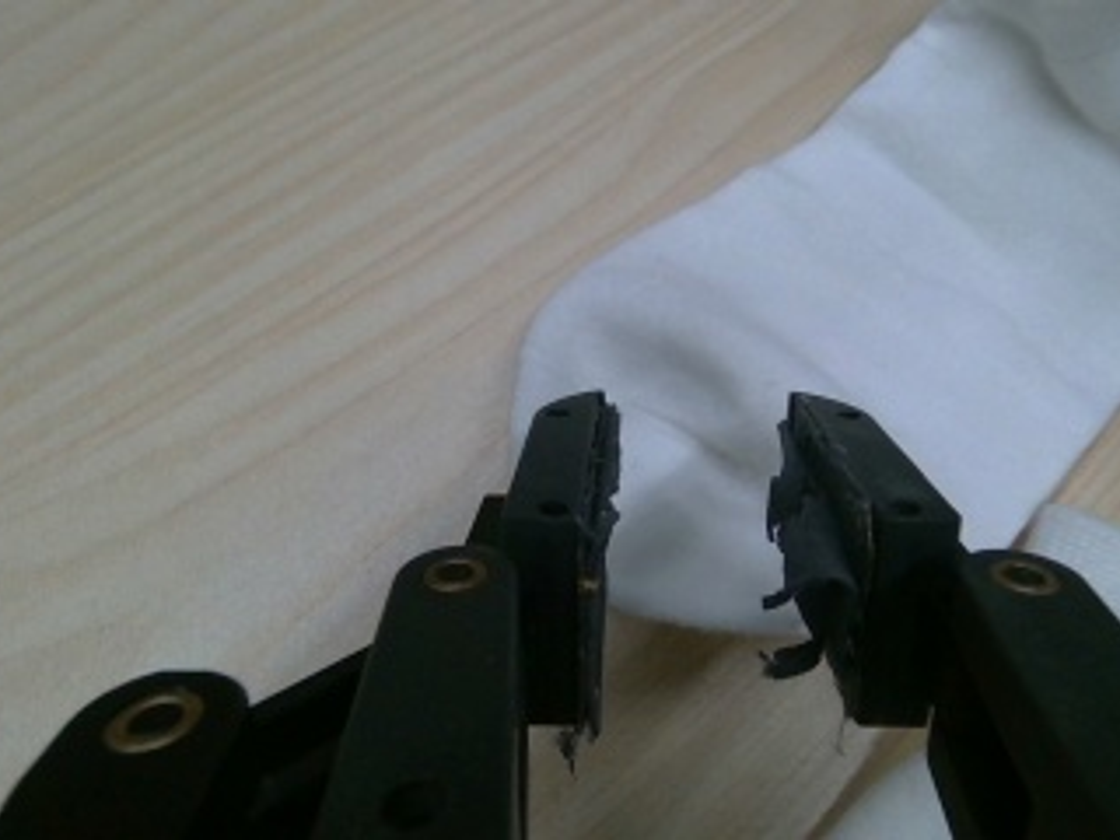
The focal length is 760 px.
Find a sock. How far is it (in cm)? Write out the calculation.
Position in the image: (1072, 176)
Endpoints: (838, 117), (1082, 446)
Size in pixels = √((1082 − 838)² + (446 − 117)²) = 410 px
Real size ≈ 8.3 cm
Depth = focal length × real size ÷ size in pixels = 760 × 8.3 ÷ 410 = 15.4 cm
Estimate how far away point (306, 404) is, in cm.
13.1
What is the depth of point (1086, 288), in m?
0.14
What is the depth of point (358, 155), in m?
0.15
